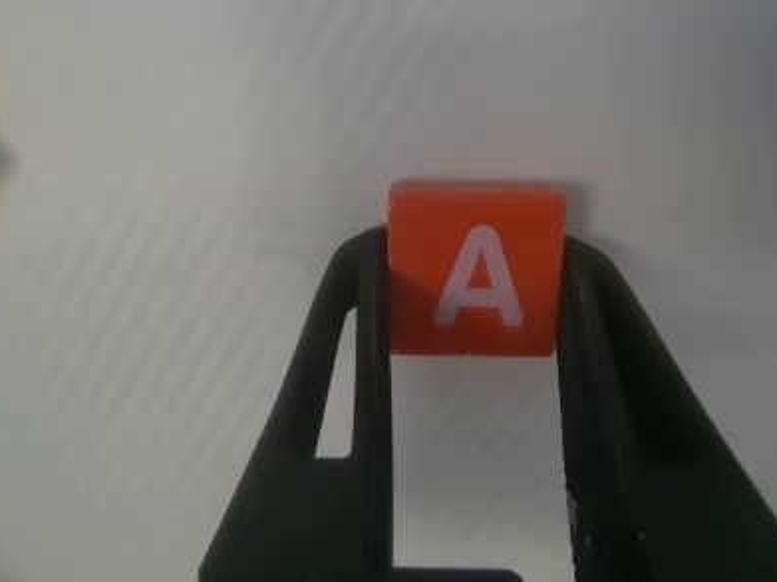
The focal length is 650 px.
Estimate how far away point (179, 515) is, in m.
0.143
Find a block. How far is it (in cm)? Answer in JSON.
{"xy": [475, 269], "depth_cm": 11.2}
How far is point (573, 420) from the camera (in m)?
0.098
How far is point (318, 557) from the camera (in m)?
0.068
